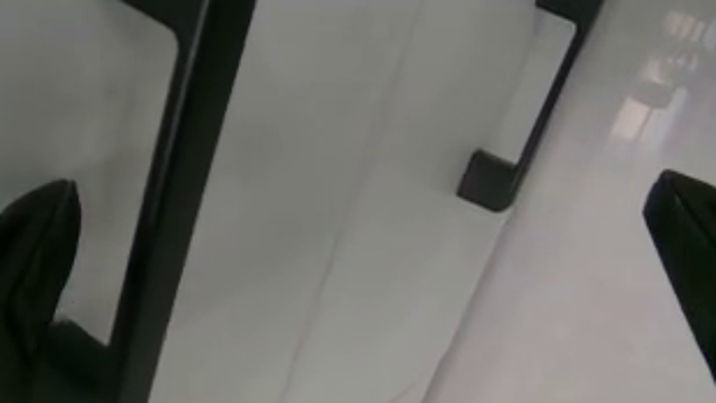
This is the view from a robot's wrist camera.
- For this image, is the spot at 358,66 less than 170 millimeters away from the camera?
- no
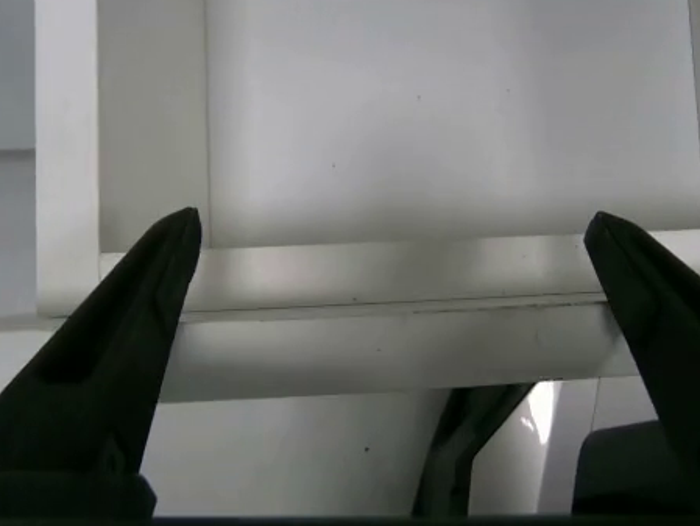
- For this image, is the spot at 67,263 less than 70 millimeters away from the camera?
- no
